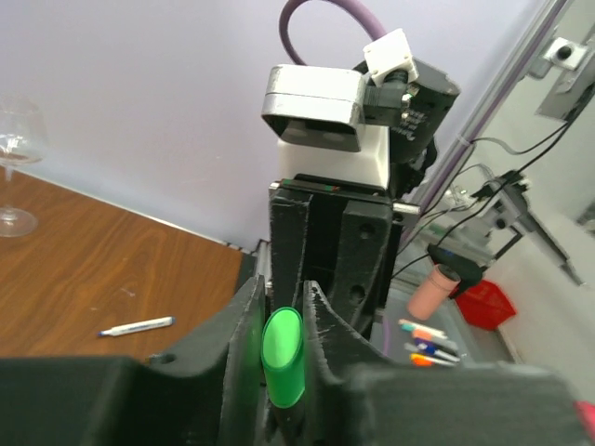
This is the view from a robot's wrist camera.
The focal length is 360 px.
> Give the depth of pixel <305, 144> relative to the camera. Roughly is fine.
About 18 cm.
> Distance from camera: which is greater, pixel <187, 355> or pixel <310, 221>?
Pixel <310, 221>.
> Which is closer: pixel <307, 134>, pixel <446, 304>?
Pixel <307, 134>.
